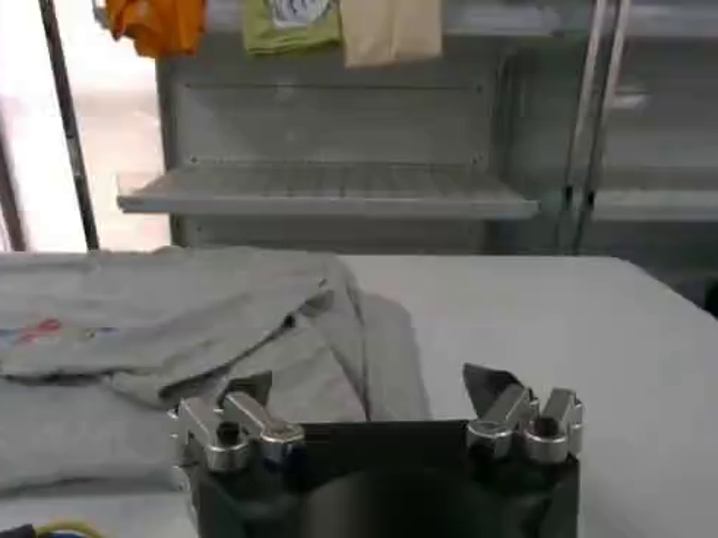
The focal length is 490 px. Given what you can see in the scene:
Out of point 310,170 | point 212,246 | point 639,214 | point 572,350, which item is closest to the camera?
point 572,350

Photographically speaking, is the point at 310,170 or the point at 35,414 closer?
the point at 35,414

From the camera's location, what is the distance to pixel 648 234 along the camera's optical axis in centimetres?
141.5

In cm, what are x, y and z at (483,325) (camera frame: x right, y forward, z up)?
(9.7, 37.9, -4.4)

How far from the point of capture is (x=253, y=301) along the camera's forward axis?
41.2 cm

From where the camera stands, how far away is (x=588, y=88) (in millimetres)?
854

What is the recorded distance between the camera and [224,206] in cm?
104.1

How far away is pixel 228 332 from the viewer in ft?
1.188

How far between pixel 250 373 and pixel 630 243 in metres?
1.418

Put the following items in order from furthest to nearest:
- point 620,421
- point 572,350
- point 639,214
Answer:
point 639,214, point 572,350, point 620,421

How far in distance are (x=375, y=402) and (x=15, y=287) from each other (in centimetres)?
36.1

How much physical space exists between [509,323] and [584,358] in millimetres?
64

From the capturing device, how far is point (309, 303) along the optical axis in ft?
1.360

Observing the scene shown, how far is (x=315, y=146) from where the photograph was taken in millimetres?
1363

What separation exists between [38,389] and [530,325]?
34.4 centimetres

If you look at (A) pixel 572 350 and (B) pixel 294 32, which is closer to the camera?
(A) pixel 572 350

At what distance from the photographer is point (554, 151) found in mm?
1222

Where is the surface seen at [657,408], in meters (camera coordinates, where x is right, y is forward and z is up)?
(0.176, 0.282, -0.083)

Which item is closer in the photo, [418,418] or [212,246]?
[418,418]

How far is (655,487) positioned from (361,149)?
122.8 cm

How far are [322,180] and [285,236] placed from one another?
286 millimetres

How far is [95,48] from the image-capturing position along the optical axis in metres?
1.479

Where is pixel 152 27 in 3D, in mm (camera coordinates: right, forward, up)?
(-387, 911, 453)
